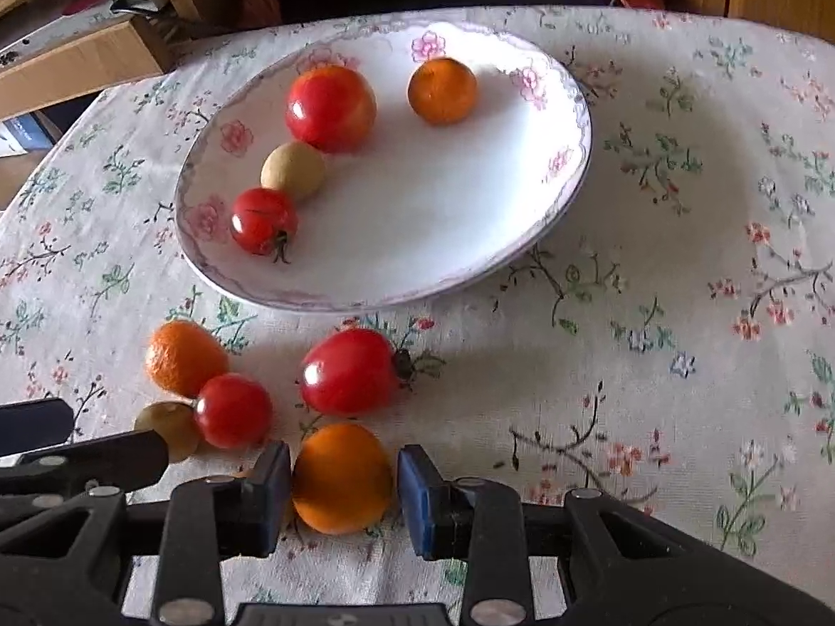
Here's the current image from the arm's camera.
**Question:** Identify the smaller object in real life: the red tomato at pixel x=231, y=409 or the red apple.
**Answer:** red tomato

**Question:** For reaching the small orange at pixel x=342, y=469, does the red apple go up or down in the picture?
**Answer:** down

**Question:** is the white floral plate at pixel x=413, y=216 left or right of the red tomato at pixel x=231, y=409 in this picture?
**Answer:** right

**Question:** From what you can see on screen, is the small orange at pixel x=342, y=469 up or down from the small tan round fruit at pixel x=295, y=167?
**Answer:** down

